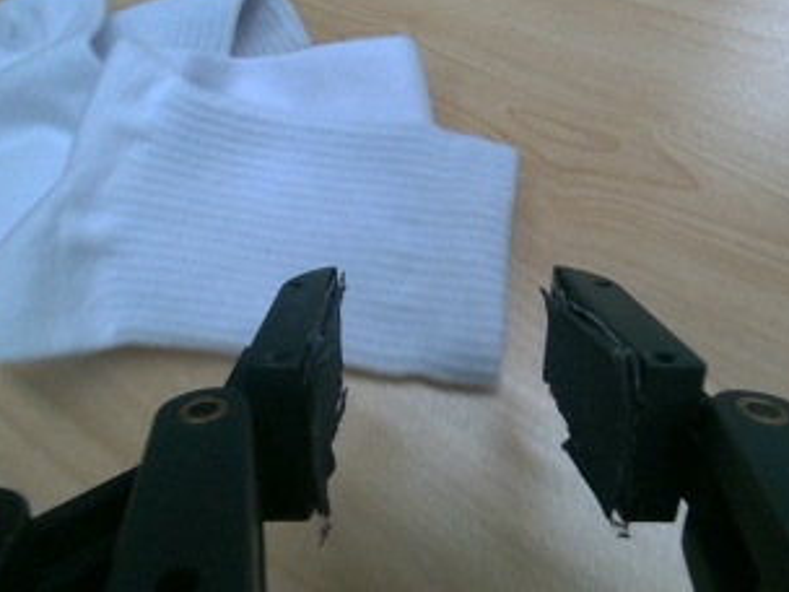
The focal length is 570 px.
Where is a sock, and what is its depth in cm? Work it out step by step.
Pixel: (219, 196)
Opposite edges: (41, 200), (508, 223)
Size in the image = sqrt((508 - 41)^2 + (223 - 200)^2) = 468 px
True size: about 13.4 cm
Distance from the camera = focal length * true size / size in the image = 570 * 13.4 / 468 = 16.3 cm
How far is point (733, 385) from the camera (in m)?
0.143
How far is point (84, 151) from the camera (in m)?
0.163
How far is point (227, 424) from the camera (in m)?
0.065
